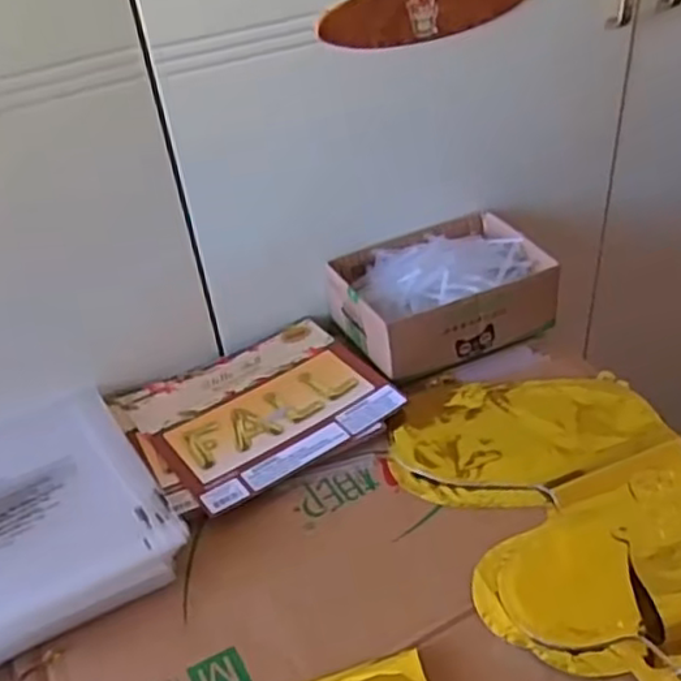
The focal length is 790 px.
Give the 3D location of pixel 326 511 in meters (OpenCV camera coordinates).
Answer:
(-0.010, 0.133, 0.607)

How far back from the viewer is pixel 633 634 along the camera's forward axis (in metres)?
0.49

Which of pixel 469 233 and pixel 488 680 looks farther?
pixel 469 233

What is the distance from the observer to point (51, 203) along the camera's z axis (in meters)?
0.67

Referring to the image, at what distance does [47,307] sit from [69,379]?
0.06 m

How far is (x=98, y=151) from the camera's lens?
0.68 metres

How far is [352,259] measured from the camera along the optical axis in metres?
0.77

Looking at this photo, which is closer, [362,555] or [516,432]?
[362,555]

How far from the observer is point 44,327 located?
673 millimetres

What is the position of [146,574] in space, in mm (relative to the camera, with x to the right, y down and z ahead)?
(-133, 163, 548)

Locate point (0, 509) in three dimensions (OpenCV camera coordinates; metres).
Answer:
(-0.254, 0.129, 0.612)

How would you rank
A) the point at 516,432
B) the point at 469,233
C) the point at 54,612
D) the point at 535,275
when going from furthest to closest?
the point at 469,233 → the point at 535,275 → the point at 516,432 → the point at 54,612

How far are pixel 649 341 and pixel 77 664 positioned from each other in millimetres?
1257

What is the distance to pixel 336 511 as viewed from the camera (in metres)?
0.60

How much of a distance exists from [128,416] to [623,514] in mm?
414

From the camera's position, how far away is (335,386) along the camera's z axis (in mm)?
702

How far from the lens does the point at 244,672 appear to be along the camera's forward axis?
0.51m

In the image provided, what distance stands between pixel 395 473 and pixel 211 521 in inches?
5.80

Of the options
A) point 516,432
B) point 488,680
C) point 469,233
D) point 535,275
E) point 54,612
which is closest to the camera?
point 488,680

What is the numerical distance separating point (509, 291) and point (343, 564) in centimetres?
28.8

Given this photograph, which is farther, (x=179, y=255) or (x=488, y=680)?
(x=179, y=255)

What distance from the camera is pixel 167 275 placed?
28.77 inches

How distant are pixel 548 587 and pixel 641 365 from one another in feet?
3.57
